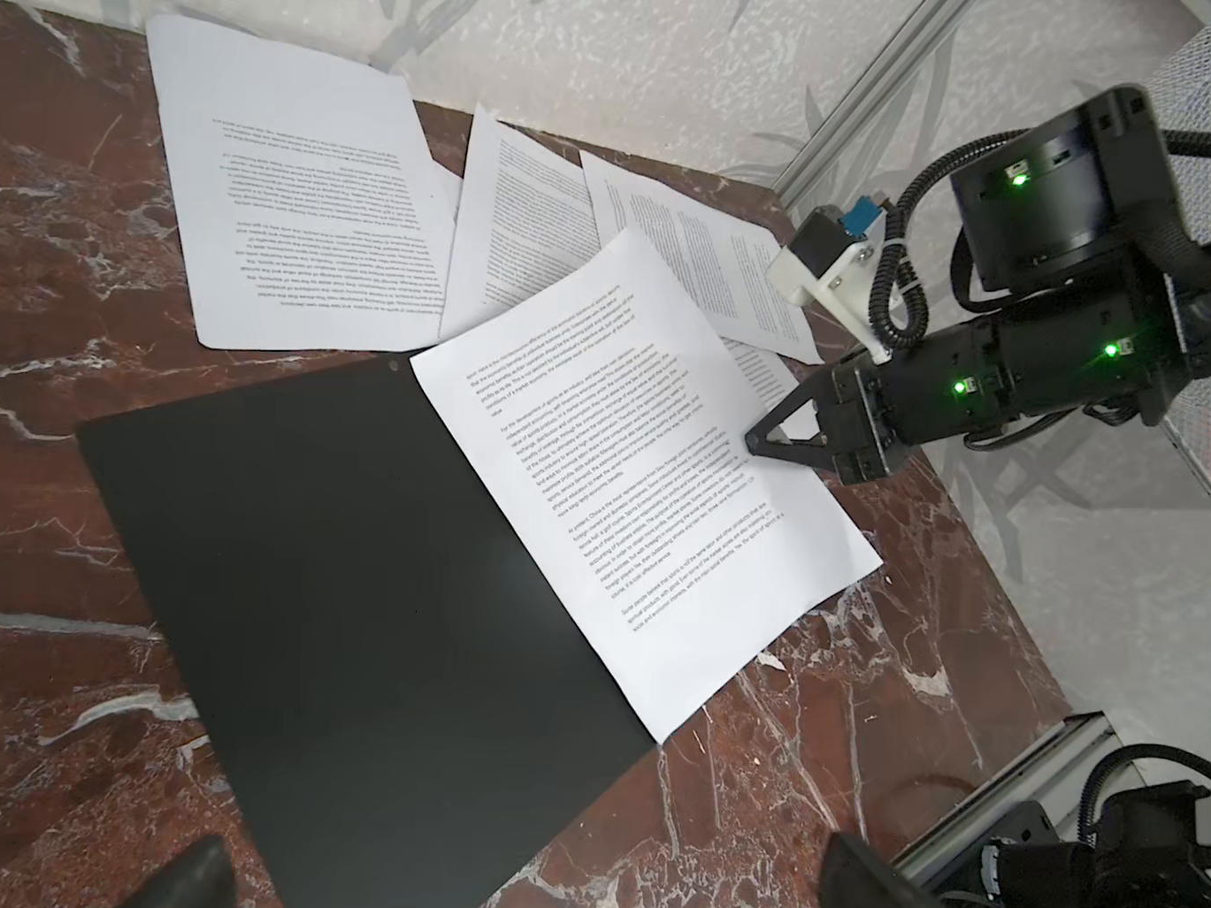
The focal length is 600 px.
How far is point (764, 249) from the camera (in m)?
0.752
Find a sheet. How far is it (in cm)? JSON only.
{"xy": [596, 403], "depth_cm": 47.6}
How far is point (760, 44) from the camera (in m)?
0.676
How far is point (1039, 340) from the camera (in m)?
0.291
